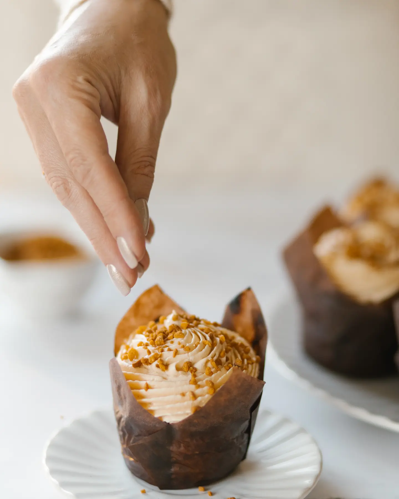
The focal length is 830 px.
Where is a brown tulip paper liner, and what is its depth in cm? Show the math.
Position in the image: (202, 428)
Edges: (168, 488), (243, 292)
Apparent size = √((243 - 168)² + (488 - 292)²) = 210 px
Actual size ≈ 9.5 cm
Depth = focal length × actual size / apparent size = 830 × 9.5 / 210 = 37.5 cm
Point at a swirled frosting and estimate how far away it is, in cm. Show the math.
Position in the image: (182, 364)
Edges: (124, 376), (252, 349)
Apparent size = √((252 - 124)² + (376 - 349)²) = 131 px
Actual size ≈ 6.1 cm
Depth = focal length × actual size / apparent size = 830 × 6.1 / 131 = 38.6 cm
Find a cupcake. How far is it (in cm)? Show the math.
Position in the image: (187, 389)
Edges: (172, 488), (198, 317)
Apparent size = √((198 - 172)² + (488 - 317)²) = 173 px
Actual size ≈ 7.9 cm
Depth = focal length × actual size / apparent size = 830 × 7.9 / 173 = 37.9 cm
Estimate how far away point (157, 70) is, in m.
0.400
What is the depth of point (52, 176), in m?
0.366
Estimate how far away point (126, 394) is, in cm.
37.4
